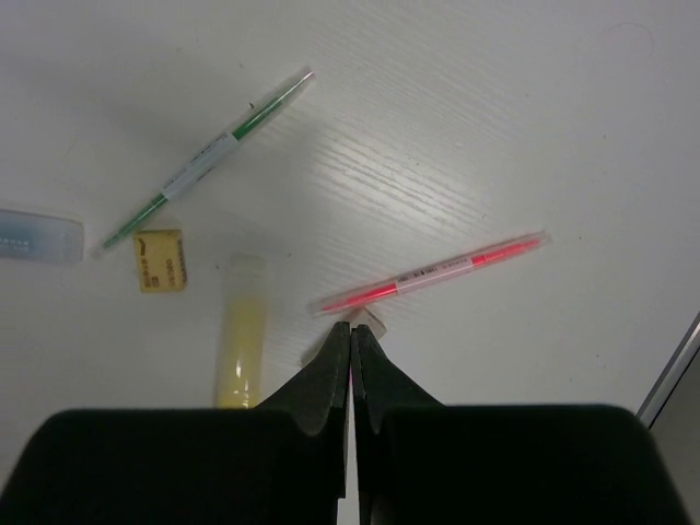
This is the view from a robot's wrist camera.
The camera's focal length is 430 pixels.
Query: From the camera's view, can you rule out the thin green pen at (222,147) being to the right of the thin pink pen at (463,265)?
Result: yes
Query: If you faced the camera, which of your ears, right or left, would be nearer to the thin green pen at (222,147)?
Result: right
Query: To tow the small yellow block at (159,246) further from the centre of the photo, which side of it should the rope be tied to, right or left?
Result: left
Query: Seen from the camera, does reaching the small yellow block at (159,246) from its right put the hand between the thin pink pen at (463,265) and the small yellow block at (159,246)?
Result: yes
